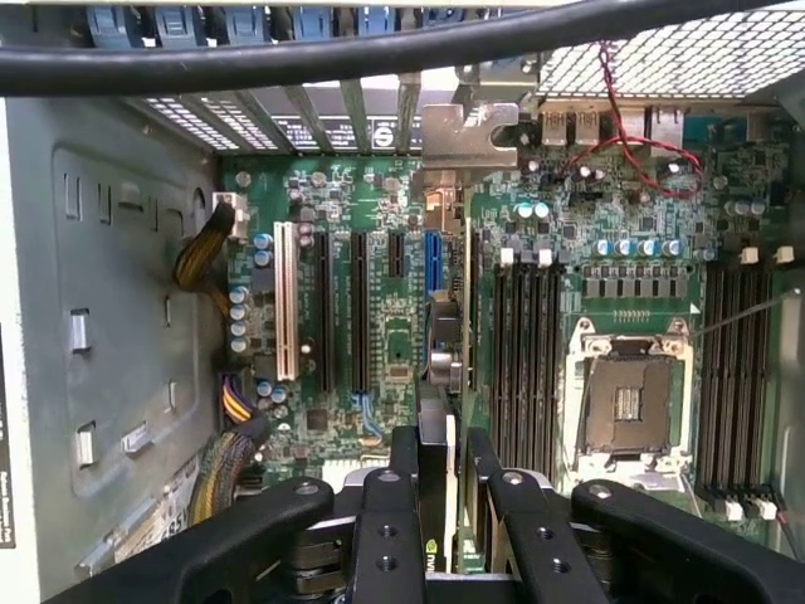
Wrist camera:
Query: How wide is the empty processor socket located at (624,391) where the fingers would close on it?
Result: 0.049 metres
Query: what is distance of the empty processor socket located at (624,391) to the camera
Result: 0.290 metres
